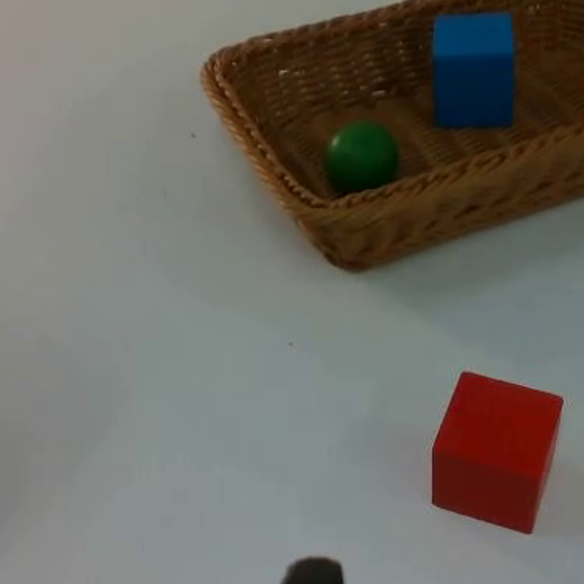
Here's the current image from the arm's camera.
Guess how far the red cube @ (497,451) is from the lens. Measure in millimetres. 413 millimetres
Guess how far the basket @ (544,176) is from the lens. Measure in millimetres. 556 millimetres
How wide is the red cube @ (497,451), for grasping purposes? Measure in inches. 2.0 inches
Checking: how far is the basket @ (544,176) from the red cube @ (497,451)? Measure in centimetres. 21.1 centimetres
